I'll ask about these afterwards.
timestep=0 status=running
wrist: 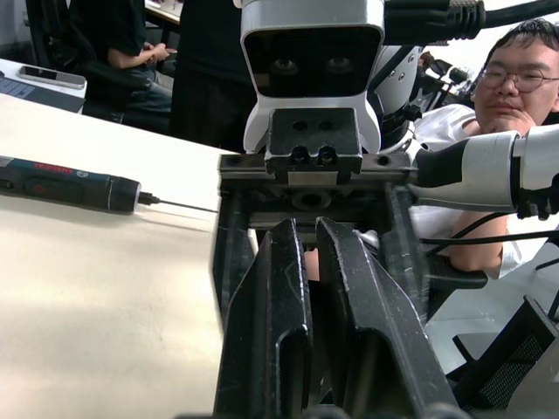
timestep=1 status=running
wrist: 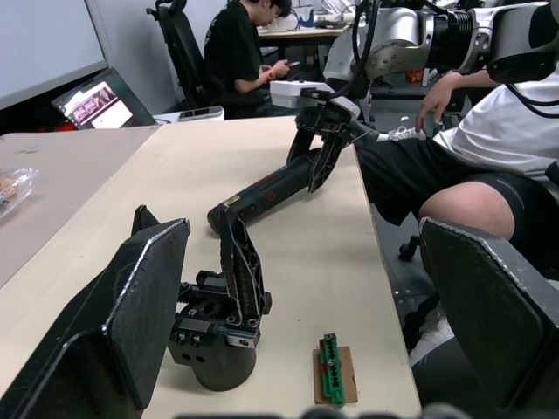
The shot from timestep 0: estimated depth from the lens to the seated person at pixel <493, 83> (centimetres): 81.1
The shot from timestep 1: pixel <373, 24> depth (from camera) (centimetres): 32.6
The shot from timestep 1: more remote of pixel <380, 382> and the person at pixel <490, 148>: person at pixel <490, 148>
